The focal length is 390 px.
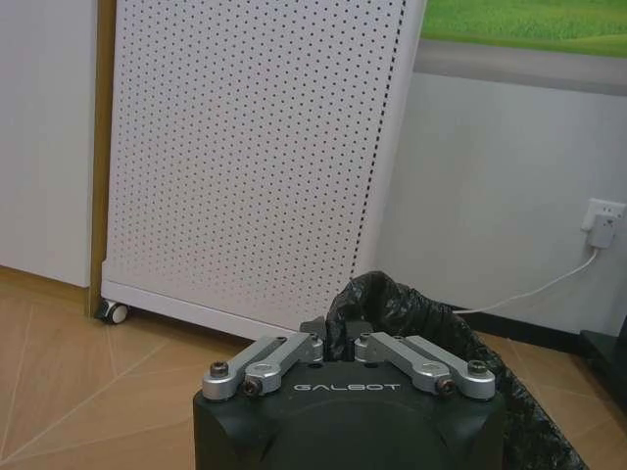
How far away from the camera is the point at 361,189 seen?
66.3cm

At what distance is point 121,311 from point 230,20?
0.640 m

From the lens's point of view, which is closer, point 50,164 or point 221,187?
point 221,187

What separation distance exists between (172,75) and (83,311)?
0.557 m

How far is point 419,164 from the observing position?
3.583ft

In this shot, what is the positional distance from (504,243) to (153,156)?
0.922 m

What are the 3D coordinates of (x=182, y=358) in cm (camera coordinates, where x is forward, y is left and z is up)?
(77.1, 26.5, -23.7)

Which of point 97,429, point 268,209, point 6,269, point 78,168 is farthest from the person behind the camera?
point 6,269

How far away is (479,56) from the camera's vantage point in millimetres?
1003

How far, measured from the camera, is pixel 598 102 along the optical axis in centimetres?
96.0

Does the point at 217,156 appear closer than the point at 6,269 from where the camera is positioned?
Yes

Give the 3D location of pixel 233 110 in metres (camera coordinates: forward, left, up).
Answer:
(0.690, 0.146, 0.234)

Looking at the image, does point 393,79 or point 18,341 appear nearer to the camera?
point 393,79

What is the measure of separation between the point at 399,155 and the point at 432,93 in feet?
0.607

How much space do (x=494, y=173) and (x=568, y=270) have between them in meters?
0.335

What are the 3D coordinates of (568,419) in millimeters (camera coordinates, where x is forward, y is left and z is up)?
(782, -518, -366)

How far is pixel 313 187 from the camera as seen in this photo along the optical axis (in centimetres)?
68.3

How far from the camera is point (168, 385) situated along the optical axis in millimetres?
685

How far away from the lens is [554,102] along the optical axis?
0.983m

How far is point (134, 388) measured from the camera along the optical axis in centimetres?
66.2

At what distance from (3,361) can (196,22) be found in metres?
0.690

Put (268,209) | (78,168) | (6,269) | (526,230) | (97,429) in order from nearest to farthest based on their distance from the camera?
1. (97,429)
2. (268,209)
3. (78,168)
4. (6,269)
5. (526,230)

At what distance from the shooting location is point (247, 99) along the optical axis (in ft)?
2.232
